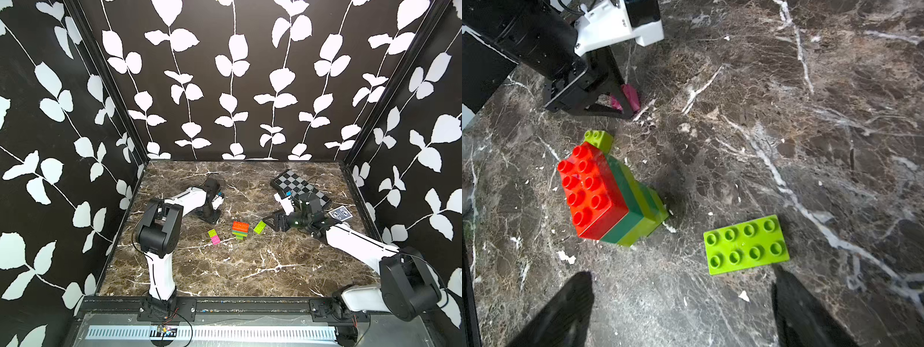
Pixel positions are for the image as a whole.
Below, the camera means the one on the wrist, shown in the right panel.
lateral offset of the flat lime-green studded plastic brick @ x=746, y=243 from the gripper fingers in mm? Just the number. Count left as positive.
-52
Is the red toy brick @ x=611, y=202 less than 51 mm away from the gripper tips or not?
no
In the left-right direction, how far is the small pink plastic brick @ x=631, y=93 from the fingers in mm? Just the number. Count left as positive.
67
In the direction the gripper is pointing, how far off is the flat lime-green studded plastic brick @ x=746, y=243 in mm? Just the number.
82
